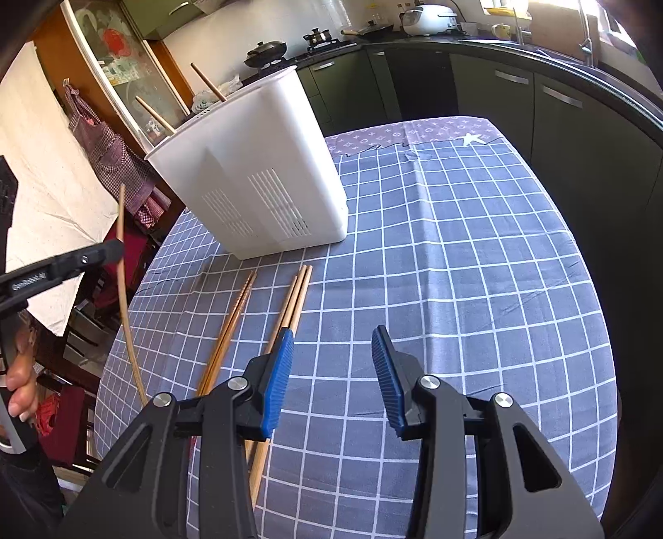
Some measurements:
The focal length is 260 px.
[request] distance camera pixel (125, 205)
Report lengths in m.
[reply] 0.950 metres.
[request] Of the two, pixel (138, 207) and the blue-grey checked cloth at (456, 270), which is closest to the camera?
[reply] the blue-grey checked cloth at (456, 270)
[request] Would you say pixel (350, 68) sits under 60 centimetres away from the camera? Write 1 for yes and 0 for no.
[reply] 0
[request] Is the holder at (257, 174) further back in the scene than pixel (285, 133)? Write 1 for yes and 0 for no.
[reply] 1
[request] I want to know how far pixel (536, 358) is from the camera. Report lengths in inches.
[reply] 4.7 inches.
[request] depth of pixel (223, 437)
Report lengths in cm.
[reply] Roughly 5.1 centimetres from the viewpoint.
